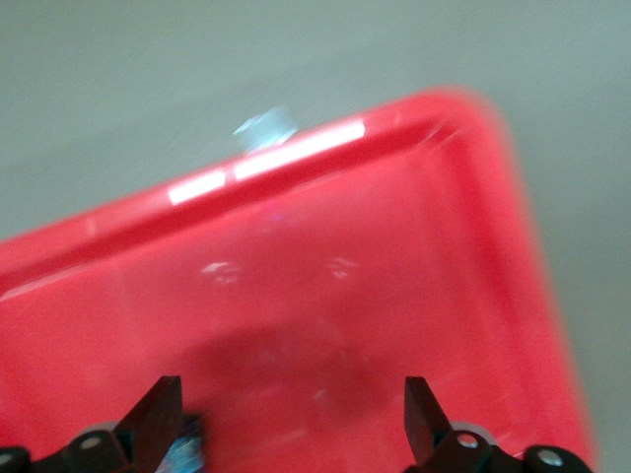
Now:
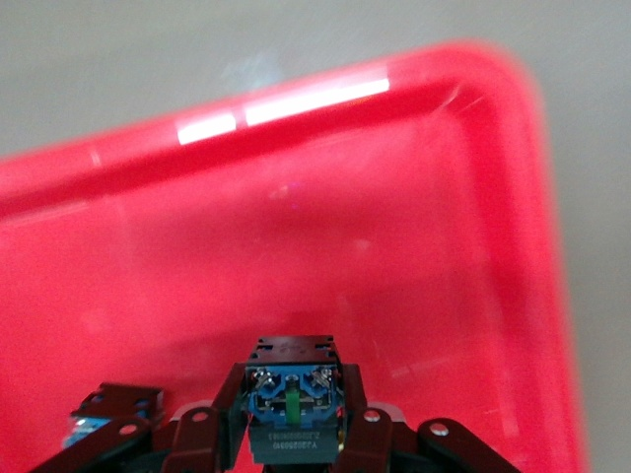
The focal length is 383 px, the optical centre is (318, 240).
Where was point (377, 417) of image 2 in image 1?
on the gripper
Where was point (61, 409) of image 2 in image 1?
hidden
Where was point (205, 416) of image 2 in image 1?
on the gripper
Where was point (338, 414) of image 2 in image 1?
moved
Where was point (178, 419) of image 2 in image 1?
on the gripper
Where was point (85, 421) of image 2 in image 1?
hidden
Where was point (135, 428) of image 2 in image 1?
on the gripper
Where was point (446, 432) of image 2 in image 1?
on the gripper
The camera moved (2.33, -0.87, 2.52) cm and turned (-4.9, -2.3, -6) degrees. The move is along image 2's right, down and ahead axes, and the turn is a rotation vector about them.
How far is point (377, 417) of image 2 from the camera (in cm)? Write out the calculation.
Same point in image 1: it moves with the camera, so can't triangulate
Depth by eye: about 11.6 cm
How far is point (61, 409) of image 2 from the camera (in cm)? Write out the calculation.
Same point in image 1: hidden, so can't triangulate
Depth by eye: about 20.7 cm
